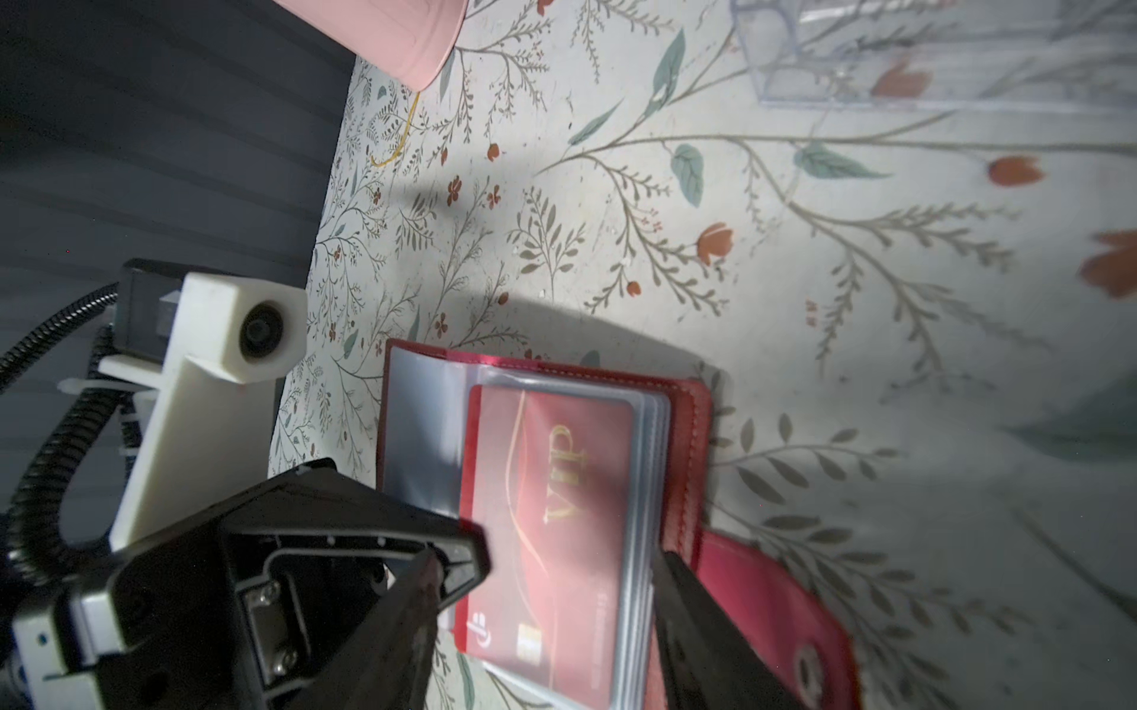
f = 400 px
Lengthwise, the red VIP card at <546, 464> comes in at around 0.086 m.
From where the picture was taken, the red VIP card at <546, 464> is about 0.125 m away.
